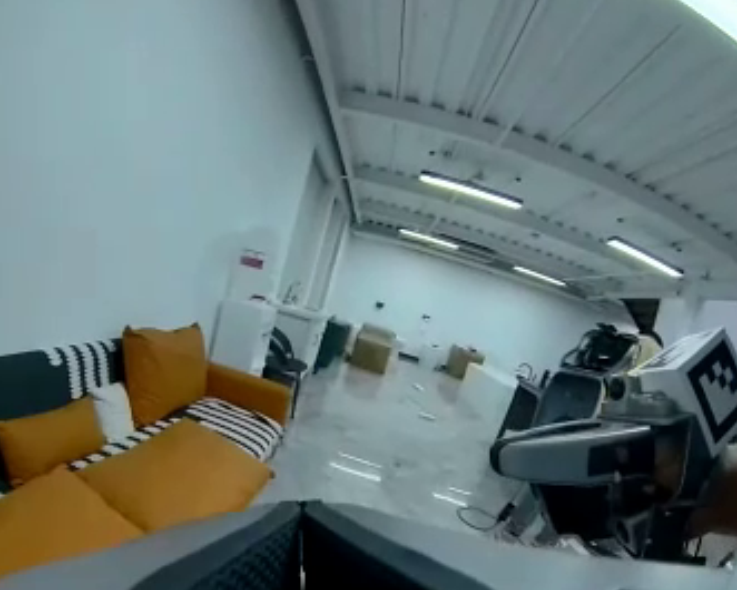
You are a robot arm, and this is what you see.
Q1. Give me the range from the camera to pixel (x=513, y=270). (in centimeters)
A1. 469

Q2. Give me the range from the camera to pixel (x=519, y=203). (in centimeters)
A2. 368

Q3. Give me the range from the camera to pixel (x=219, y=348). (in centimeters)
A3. 194

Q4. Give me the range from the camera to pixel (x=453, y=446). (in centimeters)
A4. 300

